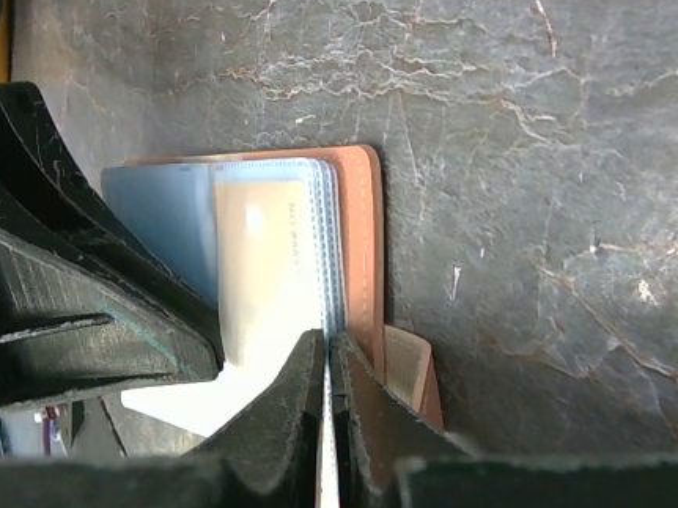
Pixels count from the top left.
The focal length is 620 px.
- the surface at (115, 117) observed depth: 291 millimetres
- nearest to cam (the surface at (263, 88)|the surface at (549, 184)): The surface at (549, 184)
- the surface at (395, 49) vs the surface at (548, 213) closest: The surface at (548, 213)
- foreground pick, the surface at (386, 411) vs the surface at (58, 271): The surface at (386, 411)
- Distance (the surface at (548, 213), the surface at (386, 411)): 44 millimetres
